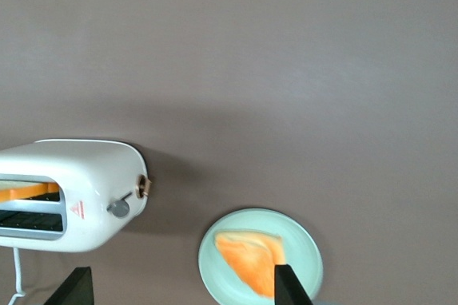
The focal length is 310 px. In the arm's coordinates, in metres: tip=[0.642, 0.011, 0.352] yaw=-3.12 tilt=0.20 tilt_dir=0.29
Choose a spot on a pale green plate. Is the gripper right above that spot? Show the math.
Pale green plate: at (226, 287)
Spot straight below the gripper: (242, 150)
Offset right in the image ≈ -0.025 m
Offset up in the image ≈ -0.246 m
Image right, in the arm's axes = (cos(yaw), sin(yaw)) = (cos(-3.12), sin(-3.12)) = (-1.000, -0.022)
Image up, in the arm's axes = (-sin(yaw), cos(yaw)) = (0.022, -1.000)
Move = offset right · image right + offset up · image up = -0.025 · (-1.000, -0.022) + (-0.246) · (0.022, -1.000) = (0.020, 0.247) m
Goal = tip + move = (0.642, 0.011) + (0.020, 0.247) = (0.662, 0.258) m
Distance to move = √(0.020² + 0.247²) = 0.248 m
Lined up (within 0.02 m)? 0.248 ≥ 0.02, so no
